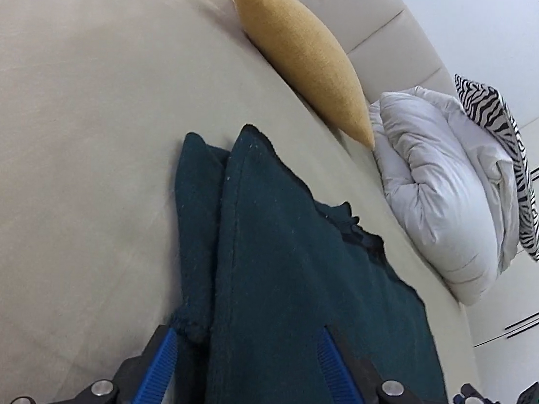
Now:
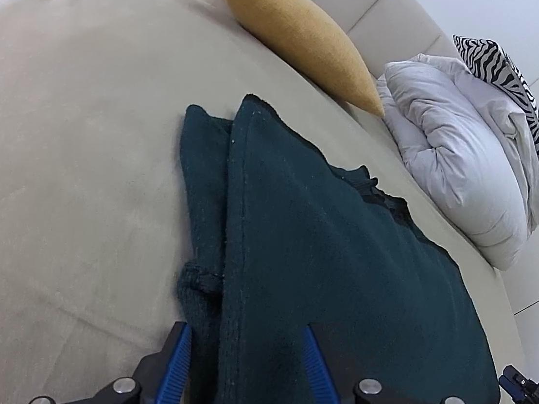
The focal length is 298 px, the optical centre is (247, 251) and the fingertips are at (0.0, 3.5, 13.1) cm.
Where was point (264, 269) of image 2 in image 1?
[247, 319]
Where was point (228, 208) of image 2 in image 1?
[218, 255]
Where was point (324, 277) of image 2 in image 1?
[300, 325]
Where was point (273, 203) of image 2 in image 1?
[261, 249]
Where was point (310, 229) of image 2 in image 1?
[292, 276]
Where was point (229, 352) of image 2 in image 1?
out of view
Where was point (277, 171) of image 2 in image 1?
[267, 212]
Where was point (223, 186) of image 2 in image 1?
[215, 228]
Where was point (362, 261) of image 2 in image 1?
[336, 308]
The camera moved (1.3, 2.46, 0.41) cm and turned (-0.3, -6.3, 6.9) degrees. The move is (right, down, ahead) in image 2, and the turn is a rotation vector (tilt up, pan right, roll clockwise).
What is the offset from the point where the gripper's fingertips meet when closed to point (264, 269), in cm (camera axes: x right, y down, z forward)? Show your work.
Same point in image 1: (247, 319)
Lens distortion: small
With the camera's turn undone = (247, 319) rotated by (0.3, 6.3, -6.9) degrees = (288, 315)
Parallax in y = 315 - 269 = 46 px
Pixels from centre = 315 - 251 = 64 px
Depth = (focal length * move down - pixels from centre * move ahead) / parallax = (298 * 2.46 - 64 * 0.41) / 46 = (733.08 - 26.24) / 46 = 706.84 / 46 = 15.4 cm
Right of the camera = (x - centre x) * depth / focal length = (264 - 247) * 15.4 / 298 = 0.9 cm
Down from the camera = (y - centre y) * depth / focal length = (269 - 251) * 15.4 / 298 = 0.9 cm
Offset = (right, down, depth) - fingertips = (0.9, 0.9, 15.4) - (0.0, 3.5, 13.1) = (0.9, -2.6, 2.3) cm
Between the fingers? no
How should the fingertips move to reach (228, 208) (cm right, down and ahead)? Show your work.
Same point in image 1: (218, 255)
Lens distortion: small
With the camera's turn undone = (218, 255) rotated by (0.3, 6.3, -6.9) degrees = (251, 255)
Parallax in y = 255 - 208 = 47 px
Pixels from centre = 255 - 251 = 4 px
Depth = (focal length * move down - pixels from centre * move ahead) / parallax = (298 * 2.46 - 4 * 0.41) / 47 = (733.08 - 1.64) / 47 = 731.44 / 47 = 15.6 cm
Right of the camera = (x - centre x) * depth / focal length = (228 - 247) * 15.6 / 298 = -1.0 cm
Down from the camera = (y - centre y) * depth / focal length = (208 - 251) * 15.6 / 298 = -2.3 cm
Offset = (right, down, depth) - fingertips = (-1.0, -2.3, 15.6) - (0.0, 3.5, 13.1) = (-1.0, -5.8, 2.5) cm
Between the fingers? no
